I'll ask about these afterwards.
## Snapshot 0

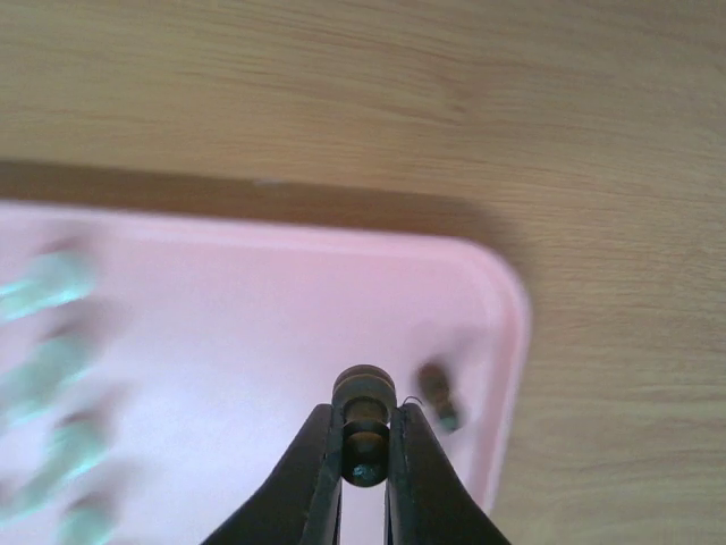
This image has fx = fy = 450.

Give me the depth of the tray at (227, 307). 16.1 centimetres
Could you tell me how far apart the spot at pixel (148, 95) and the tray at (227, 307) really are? 7.5 centimetres
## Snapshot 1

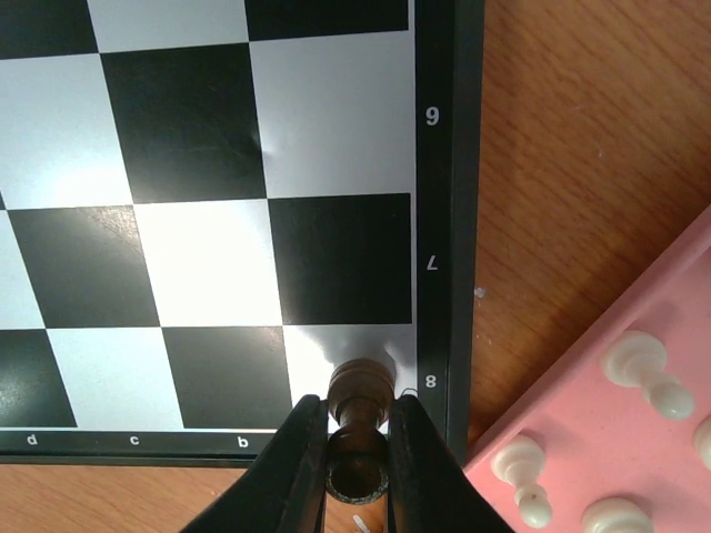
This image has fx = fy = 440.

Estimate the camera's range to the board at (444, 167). 9.2 centimetres
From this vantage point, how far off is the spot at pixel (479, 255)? 11.4 centimetres
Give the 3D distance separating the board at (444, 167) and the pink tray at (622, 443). 10.0 centimetres
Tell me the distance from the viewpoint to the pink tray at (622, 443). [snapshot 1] 12.6 centimetres
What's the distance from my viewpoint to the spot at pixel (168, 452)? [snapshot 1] 12.4 centimetres
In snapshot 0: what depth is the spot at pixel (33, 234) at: 14.8 centimetres
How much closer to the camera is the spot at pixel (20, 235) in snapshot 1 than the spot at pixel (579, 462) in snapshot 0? 9.0 centimetres
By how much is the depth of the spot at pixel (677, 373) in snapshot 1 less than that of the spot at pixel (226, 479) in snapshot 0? 6.4 centimetres
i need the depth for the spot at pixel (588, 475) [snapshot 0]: 19.6 centimetres
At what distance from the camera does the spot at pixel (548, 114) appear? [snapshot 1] 10.1 centimetres
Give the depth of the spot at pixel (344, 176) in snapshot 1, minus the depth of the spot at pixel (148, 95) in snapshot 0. -4.8 centimetres
